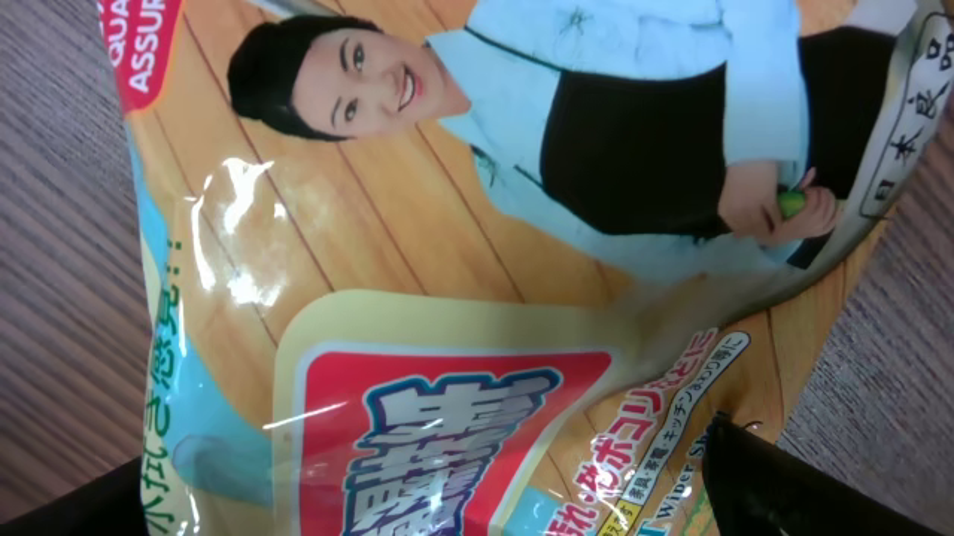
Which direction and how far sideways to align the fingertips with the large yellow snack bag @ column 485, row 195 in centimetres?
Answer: 0.2 centimetres to the right
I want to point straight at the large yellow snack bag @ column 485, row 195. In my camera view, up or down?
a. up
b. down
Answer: a
